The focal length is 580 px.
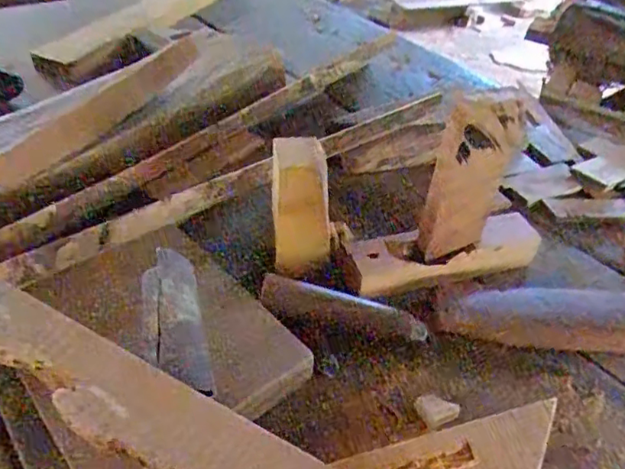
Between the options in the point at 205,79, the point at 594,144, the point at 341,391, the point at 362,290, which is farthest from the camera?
the point at 594,144

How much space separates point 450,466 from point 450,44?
8.620ft

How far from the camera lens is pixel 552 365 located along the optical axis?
476 millimetres

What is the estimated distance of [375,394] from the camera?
1.481 feet

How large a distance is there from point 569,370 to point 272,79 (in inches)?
18.64

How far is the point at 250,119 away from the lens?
0.742 meters

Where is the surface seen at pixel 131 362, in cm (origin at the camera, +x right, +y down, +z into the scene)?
(-11.2, 7.9, 36.0)

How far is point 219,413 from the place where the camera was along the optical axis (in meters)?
0.337

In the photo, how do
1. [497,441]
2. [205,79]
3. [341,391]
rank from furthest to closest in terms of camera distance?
1. [205,79]
2. [341,391]
3. [497,441]

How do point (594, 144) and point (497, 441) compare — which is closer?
point (497, 441)

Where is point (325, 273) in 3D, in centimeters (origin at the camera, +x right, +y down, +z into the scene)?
(1.1, 3.3, 49.4)

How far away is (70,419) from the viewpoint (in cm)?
33.1

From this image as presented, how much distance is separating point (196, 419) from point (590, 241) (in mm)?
448

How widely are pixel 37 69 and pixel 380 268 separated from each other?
0.660m

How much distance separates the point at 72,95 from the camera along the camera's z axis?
24.71 inches

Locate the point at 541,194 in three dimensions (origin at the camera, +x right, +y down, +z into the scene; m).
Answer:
(0.262, -0.046, 0.665)

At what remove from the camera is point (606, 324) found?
506 mm

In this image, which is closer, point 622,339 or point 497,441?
point 497,441

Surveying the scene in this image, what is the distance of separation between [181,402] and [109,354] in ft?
0.199

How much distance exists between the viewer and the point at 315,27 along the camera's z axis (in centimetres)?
103.5

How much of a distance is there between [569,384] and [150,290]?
33.3 cm

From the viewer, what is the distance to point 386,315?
47.3cm

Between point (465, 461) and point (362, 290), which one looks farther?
point (362, 290)
